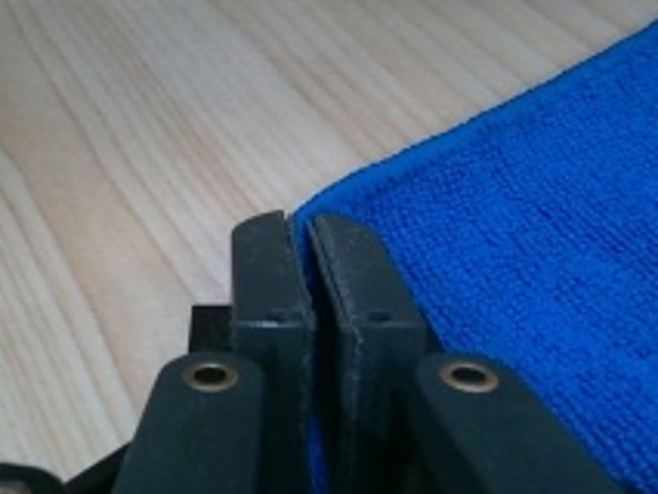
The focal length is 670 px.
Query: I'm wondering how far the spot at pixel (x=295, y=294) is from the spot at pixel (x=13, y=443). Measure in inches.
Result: 2.8 in
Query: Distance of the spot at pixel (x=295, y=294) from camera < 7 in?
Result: Yes
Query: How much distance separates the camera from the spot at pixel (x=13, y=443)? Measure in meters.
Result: 0.118 m
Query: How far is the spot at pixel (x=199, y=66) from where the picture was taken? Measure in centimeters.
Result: 16.5 cm
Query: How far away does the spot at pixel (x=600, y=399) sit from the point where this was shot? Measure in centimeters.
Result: 10.6 cm
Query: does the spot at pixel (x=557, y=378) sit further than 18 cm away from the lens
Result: No
